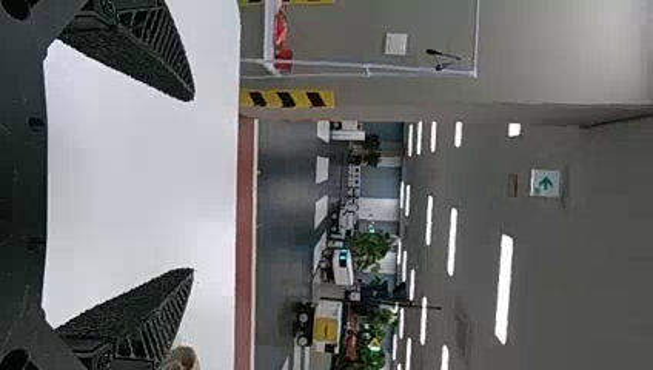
the green-arrow sign at (547, 184) width	0.24 m
